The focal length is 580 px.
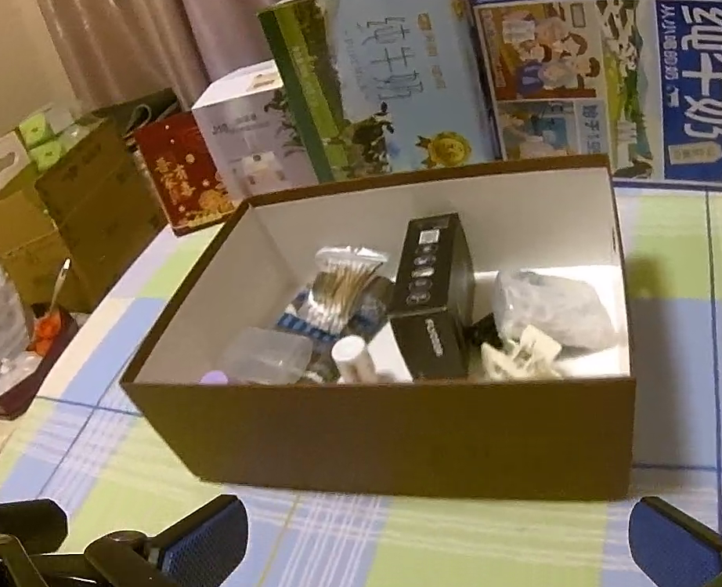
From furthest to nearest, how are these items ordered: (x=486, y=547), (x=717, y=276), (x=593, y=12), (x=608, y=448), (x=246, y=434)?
(x=593, y=12)
(x=717, y=276)
(x=246, y=434)
(x=486, y=547)
(x=608, y=448)

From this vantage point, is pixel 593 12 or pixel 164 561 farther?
pixel 593 12

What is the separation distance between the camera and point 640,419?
0.370 meters

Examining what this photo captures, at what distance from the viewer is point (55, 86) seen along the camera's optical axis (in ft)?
6.079

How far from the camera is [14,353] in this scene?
1.175 metres

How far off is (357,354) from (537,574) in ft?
0.688

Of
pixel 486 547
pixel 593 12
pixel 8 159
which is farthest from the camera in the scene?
pixel 8 159

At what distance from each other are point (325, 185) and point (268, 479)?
263 millimetres

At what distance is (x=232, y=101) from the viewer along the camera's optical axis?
2.129 ft

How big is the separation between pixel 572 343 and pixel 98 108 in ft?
6.518

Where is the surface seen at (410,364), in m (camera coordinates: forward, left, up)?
(0.445, -0.038, -0.054)

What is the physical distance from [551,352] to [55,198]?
4.006 ft

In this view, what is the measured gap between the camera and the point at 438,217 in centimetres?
49.4

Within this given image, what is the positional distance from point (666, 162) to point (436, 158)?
0.819 feet

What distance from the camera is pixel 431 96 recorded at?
579mm

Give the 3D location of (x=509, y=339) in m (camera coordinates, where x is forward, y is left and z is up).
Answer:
(0.425, -0.110, -0.034)

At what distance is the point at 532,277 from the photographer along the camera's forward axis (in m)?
0.450

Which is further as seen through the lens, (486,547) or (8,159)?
(8,159)

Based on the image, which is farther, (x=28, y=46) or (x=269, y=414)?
(x=28, y=46)

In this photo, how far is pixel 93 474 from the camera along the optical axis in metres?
0.500

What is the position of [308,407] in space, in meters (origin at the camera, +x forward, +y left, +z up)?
(0.341, 0.031, -0.067)

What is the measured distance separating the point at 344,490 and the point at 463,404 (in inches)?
5.60

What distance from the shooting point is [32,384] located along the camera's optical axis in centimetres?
111.3
